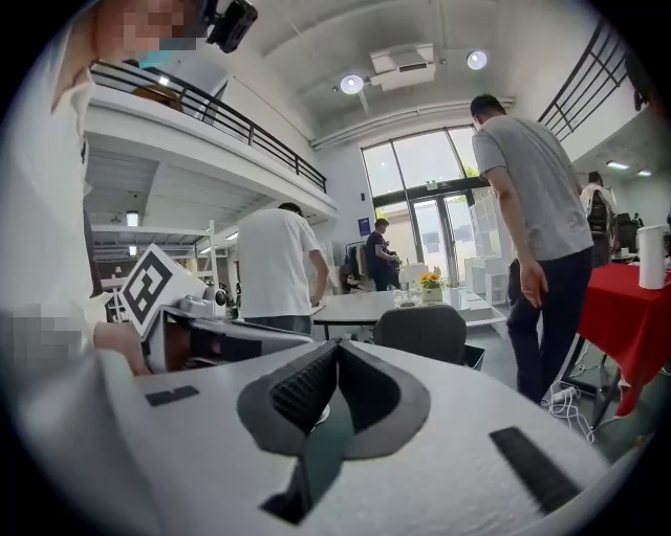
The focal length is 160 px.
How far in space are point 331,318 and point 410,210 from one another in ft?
12.896

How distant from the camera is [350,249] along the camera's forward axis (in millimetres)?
3953

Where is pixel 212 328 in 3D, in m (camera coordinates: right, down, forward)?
(-0.088, 0.046, 0.090)

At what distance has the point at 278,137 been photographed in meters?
2.834

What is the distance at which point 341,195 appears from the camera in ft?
14.111

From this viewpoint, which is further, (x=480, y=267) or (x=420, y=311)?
(x=480, y=267)

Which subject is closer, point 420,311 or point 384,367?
point 384,367

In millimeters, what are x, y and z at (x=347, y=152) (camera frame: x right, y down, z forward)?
(317, -3323, 4145)

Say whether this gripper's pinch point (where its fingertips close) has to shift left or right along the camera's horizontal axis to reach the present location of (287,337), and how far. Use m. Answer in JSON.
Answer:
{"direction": "left", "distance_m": 0.029}

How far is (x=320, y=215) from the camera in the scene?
3.995 metres

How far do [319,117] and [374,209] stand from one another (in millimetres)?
3526

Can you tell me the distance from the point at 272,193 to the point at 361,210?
2416mm

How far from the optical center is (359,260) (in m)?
3.758

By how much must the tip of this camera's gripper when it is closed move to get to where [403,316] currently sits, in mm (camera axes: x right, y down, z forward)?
(282, 169, 503)

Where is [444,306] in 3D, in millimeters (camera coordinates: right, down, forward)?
(413, 166, 531)

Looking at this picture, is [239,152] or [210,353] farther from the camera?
[239,152]

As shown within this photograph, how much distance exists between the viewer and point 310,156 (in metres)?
4.055

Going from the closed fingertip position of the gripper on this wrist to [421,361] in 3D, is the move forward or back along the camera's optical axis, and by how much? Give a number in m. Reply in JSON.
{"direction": "back", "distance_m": 0.041}

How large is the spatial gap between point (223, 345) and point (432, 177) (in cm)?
485.0

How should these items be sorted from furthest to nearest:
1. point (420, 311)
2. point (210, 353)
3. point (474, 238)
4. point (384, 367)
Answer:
point (474, 238) > point (420, 311) > point (210, 353) > point (384, 367)

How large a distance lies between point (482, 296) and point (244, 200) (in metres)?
4.937

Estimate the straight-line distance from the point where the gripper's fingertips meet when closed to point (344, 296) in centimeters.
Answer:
140.0

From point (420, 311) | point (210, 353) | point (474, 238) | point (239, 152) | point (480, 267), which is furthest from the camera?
point (474, 238)

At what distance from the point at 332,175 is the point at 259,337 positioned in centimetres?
503.0

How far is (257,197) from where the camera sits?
2.873 meters

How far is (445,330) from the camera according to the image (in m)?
0.543

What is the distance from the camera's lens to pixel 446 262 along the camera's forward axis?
3524 millimetres
